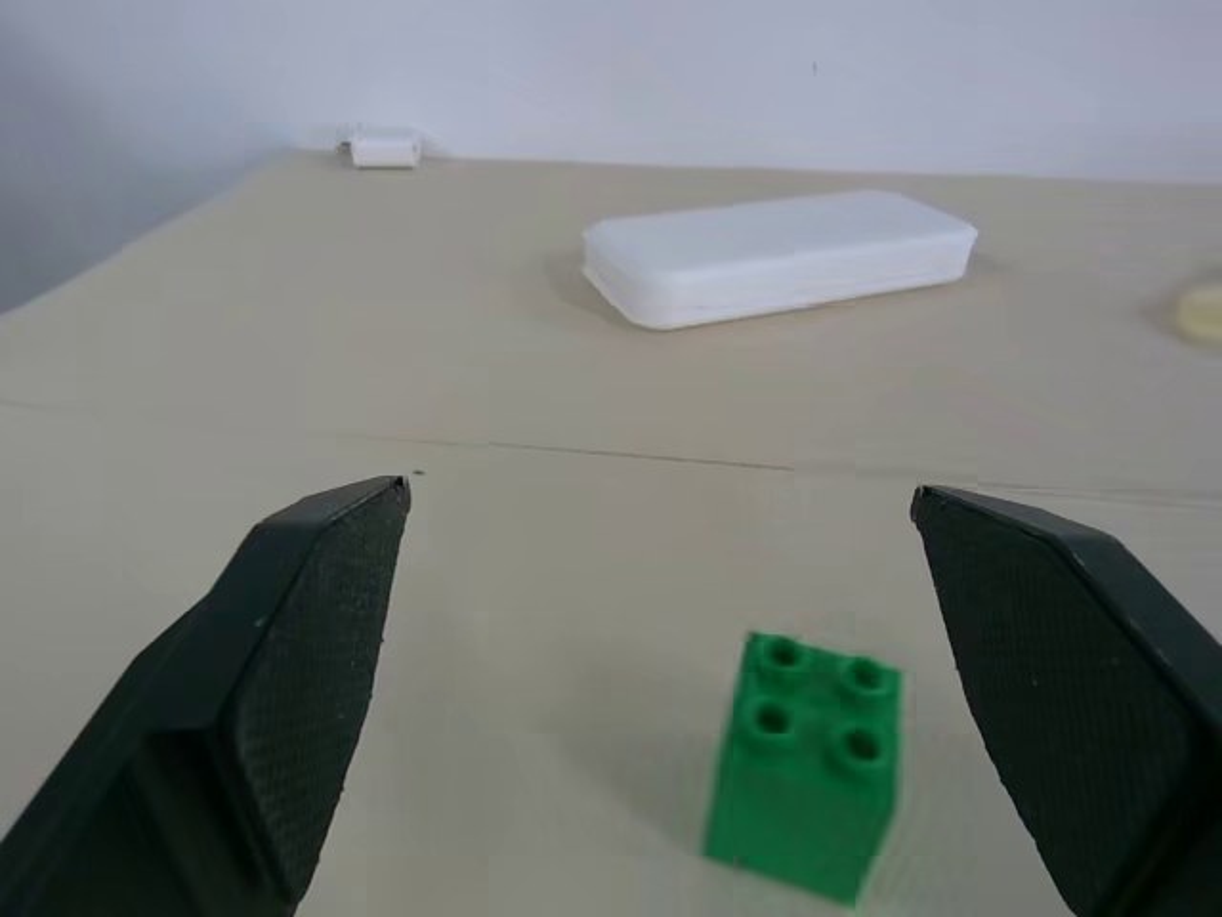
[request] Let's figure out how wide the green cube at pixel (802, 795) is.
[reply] 1.3 in
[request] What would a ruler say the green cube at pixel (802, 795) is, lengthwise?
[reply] 1.9 in
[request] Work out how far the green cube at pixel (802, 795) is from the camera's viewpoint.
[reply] 5.5 in
